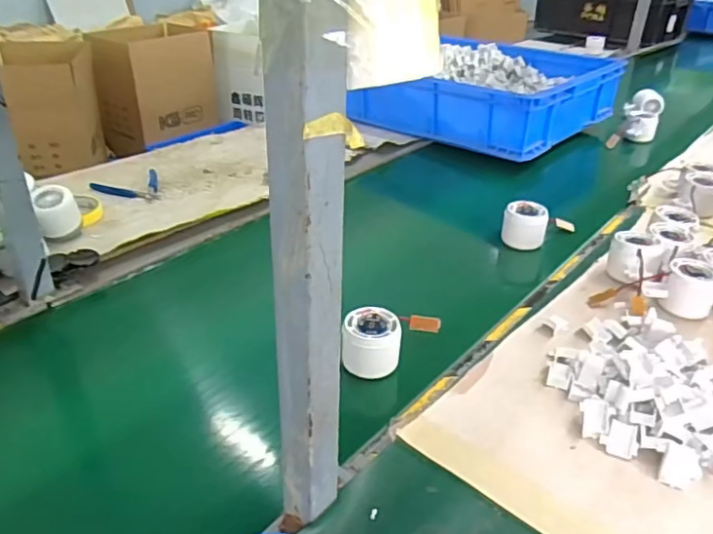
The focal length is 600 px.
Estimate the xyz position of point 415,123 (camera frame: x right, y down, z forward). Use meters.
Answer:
(0.115, -0.280, 1.163)

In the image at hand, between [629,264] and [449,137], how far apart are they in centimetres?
52.4

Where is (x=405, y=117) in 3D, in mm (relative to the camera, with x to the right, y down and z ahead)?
(97, -294, 1173)

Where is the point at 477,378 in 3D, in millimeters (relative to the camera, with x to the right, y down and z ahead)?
(118, 108, 578)

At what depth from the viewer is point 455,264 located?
1139 millimetres

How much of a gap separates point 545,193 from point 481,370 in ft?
2.122

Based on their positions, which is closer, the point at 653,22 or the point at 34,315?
the point at 34,315

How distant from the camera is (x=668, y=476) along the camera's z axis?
0.487 metres

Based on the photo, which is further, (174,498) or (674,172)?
(674,172)

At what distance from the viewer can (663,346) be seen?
58.6cm

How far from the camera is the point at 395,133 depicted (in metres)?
1.182

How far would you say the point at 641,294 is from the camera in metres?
0.689

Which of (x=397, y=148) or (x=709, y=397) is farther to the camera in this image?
(x=397, y=148)

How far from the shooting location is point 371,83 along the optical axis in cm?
30.0

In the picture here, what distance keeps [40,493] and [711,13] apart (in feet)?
9.199

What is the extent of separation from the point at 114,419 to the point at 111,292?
171 millimetres

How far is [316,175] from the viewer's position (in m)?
0.301

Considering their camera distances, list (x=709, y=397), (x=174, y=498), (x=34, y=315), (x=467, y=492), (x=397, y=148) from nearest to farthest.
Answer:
(x=467, y=492), (x=709, y=397), (x=34, y=315), (x=174, y=498), (x=397, y=148)

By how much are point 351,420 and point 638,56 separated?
203.0 cm

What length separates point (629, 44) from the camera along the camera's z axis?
204.9 centimetres

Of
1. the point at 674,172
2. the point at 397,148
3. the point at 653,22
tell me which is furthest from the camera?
the point at 653,22

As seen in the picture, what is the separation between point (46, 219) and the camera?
0.740 metres

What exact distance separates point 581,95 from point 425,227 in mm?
405
